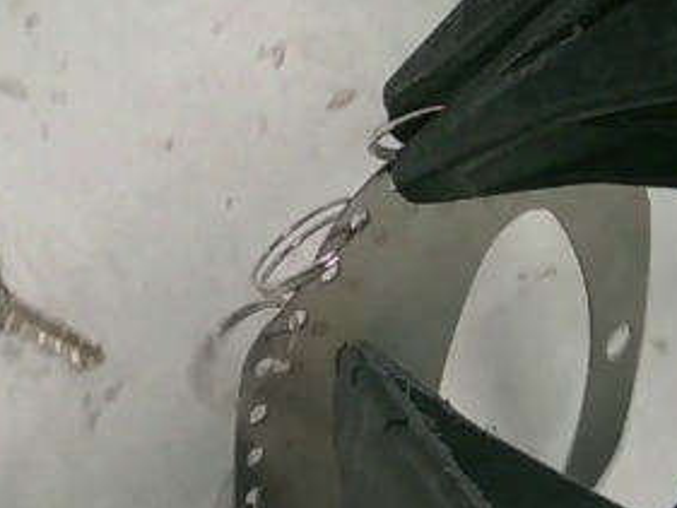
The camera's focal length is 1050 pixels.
How far off is the point at (328,15) from whoever took this picture?
(a) 12 inches
(b) 6 inches
Answer:
(a) 12 inches
How far off is the point at (126,376) from whoever took this picture?
(a) 6 inches
(b) 10 inches
(c) 3 inches
Answer:
(b) 10 inches
How far off is the point at (557,328) from whoever took this picture?
(a) 4 inches
(b) 7 inches
(c) 2 inches
(d) 13 inches
Answer:
(d) 13 inches
